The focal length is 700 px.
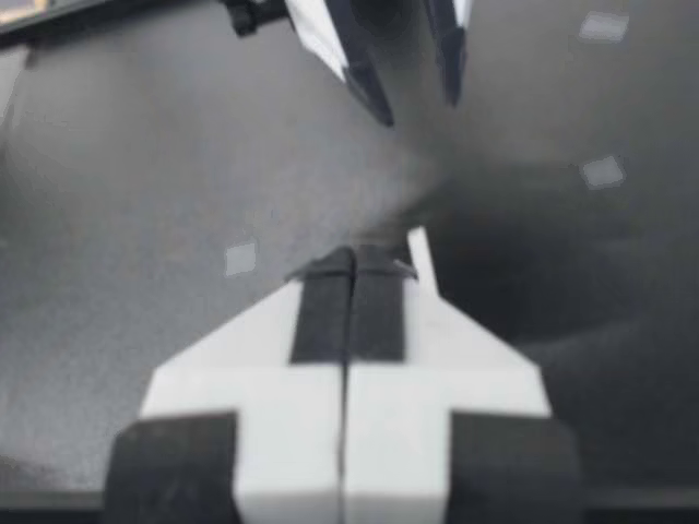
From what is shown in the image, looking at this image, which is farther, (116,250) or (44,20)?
(44,20)

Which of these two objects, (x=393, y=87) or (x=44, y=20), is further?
(x=44, y=20)

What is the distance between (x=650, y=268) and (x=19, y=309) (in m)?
0.378

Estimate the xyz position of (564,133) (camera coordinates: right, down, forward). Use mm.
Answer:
(131, -84, 420)

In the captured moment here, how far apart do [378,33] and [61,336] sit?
0.319 m

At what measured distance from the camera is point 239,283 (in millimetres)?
417

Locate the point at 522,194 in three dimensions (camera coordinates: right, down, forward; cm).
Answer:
(10.1, -4.4, 39.9)

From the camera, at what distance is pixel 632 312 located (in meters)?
0.337

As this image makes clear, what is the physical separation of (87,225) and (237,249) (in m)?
0.124

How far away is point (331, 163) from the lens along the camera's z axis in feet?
1.501

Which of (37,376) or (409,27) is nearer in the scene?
(37,376)

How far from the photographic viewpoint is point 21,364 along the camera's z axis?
0.420 m

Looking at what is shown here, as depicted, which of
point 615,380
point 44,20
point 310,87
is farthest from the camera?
point 44,20

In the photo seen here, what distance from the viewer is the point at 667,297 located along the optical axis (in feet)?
1.106

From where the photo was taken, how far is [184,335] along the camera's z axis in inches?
15.90

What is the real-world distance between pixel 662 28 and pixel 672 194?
0.477 ft

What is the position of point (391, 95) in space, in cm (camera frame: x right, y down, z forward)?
(3.1, -12.3, 48.4)

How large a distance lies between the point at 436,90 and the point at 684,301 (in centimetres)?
22.2

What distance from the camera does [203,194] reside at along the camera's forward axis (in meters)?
0.471

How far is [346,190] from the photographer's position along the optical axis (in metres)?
0.438

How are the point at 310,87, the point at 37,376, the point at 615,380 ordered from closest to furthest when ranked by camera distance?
the point at 615,380
the point at 37,376
the point at 310,87

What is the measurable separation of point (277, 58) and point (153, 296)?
0.753ft

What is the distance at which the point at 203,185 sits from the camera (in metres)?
0.477
